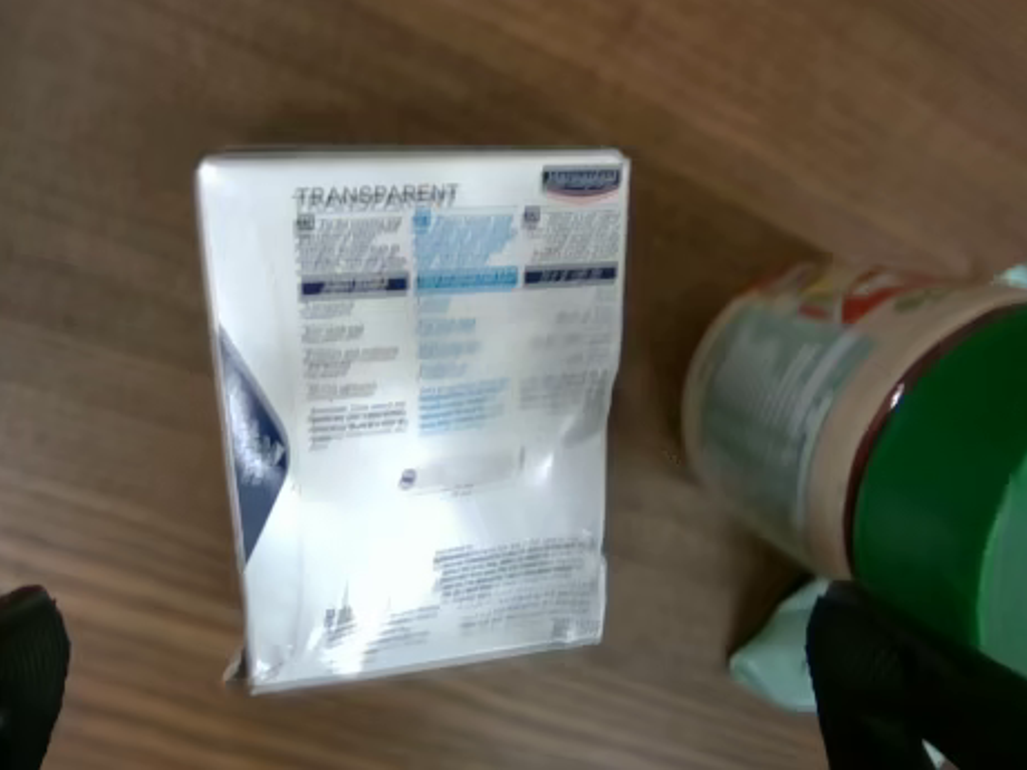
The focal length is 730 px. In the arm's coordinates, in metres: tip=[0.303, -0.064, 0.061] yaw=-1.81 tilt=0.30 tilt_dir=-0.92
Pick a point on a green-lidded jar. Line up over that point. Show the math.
Green-lidded jar: pixel (976, 492)
Where the gripper would land: (386, 480)
Error right in the picture ≈ 0.076 m
Error up in the picture ≈ 0.016 m
Picture right, in the arm's axes = (cos(yaw), sin(yaw)) = (cos(-1.81), sin(-1.81)) = (-0.237, -0.972)
Picture up, in the arm's axes = (-sin(yaw), cos(yaw)) = (0.972, -0.237)
Move = error right · picture right + error up · picture up = 0.076 · (-0.237, -0.972) + 0.016 · (0.972, -0.237) = (-0.002, -0.078) m
New position = tip + move = (0.303, -0.064) + (-0.002, -0.078) = (0.301, -0.142) m
Distance to move = √((-0.002)² + (-0.078)²) = 0.078 m
Lined up before moving (within 0.02 m)? 0.078 ≥ 0.02, so no
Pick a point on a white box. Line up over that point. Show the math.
White box: pixel (420, 422)
Where the gripper would land: (386, 480)
Error right in the picture ≈ 0.007 m
Error up in the picture ≈ 0.012 m
Picture right, in the arm's axes = (cos(yaw), sin(yaw)) = (cos(-1.81), sin(-1.81)) = (-0.237, -0.972)
Picture up, in the arm's axes = (-sin(yaw), cos(yaw)) = (0.972, -0.237)
Move = error right · picture right + error up · picture up = 0.007 · (-0.237, -0.972) + 0.012 · (0.972, -0.237) = (0.010, -0.010) m
New position = tip + move = (0.303, -0.064) + (0.010, -0.010) = (0.313, -0.074) m
Distance to move = √(0.010² + (-0.010)²) = 0.014 m
Lined up before moving (within 0.02 m)? 0.014 < 0.02, so yes
